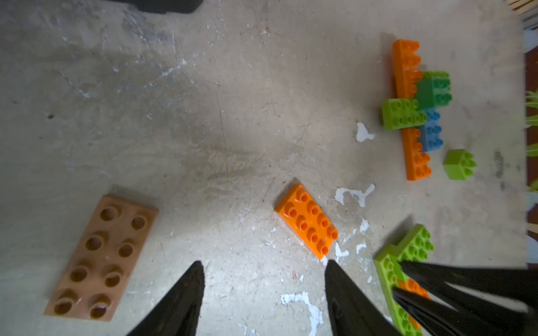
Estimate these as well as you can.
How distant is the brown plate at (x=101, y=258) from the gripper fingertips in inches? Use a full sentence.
The brown plate is located 3.8 inches from the end effector's fingertips.

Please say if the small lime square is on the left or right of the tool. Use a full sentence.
From the hand's current position, the small lime square is to the right.

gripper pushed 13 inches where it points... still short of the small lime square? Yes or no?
No

